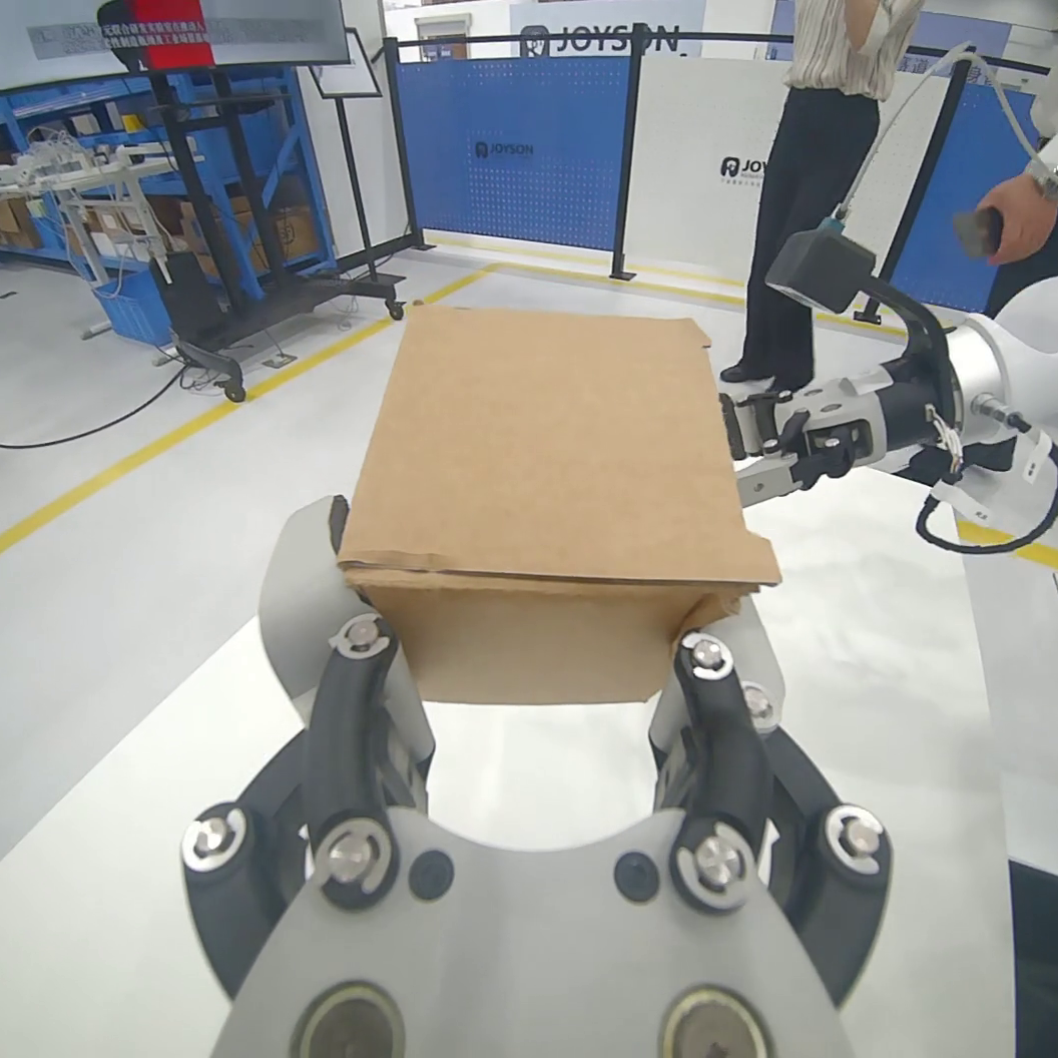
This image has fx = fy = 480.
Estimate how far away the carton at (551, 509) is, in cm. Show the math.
Real size ≈ 7.6 cm
Edge pixels: (353, 499), (743, 520)
Size in the image = √((743 - 353)² + (520 - 499)²) = 391 px
Distance from the camera = focal length × real size / size in the image = 480 × 7.6 / 391 = 9.3 cm
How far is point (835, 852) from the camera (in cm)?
6.6
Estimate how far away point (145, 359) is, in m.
2.135
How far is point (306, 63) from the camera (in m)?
1.789
